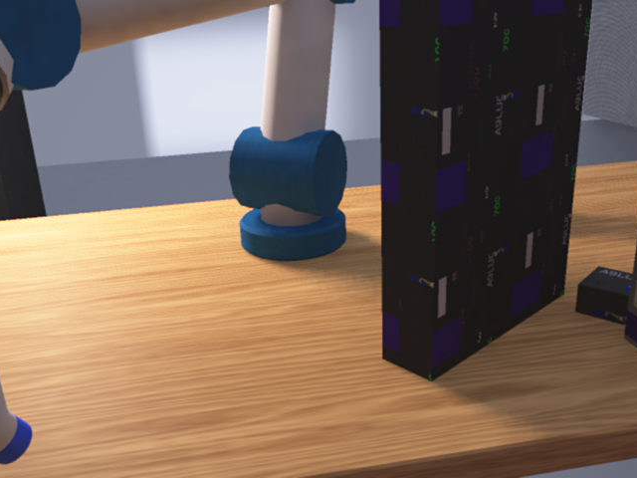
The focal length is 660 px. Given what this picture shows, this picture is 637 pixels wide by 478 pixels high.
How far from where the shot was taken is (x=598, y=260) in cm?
73.5

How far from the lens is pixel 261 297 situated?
681 millimetres

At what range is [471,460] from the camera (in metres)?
0.445

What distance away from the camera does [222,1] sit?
0.649 metres

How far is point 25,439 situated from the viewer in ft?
1.425

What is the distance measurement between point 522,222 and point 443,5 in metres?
0.215

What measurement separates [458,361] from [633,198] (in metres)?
0.536

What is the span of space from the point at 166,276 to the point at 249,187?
140 millimetres

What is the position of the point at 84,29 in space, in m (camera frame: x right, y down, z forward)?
(-0.194, -0.173, 0.542)

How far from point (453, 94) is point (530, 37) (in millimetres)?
103

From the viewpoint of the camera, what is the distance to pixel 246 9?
698mm

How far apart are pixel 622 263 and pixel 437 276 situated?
0.337 m

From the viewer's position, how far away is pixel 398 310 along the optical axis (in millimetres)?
526

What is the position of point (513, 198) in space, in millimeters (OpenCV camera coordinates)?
(160, -33, 544)

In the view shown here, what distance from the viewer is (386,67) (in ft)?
1.536

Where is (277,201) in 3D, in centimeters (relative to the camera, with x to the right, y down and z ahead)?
(-4.8, -4.4, 76.8)

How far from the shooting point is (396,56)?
1.507 feet
